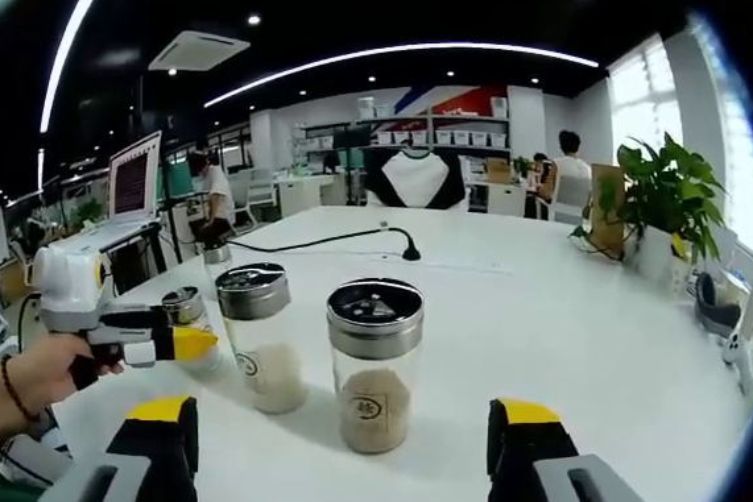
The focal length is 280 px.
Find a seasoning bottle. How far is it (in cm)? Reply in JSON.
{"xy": [376, 314], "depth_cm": 13.7}
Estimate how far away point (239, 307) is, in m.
0.174
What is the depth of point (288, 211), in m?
3.526
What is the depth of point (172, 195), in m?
1.574
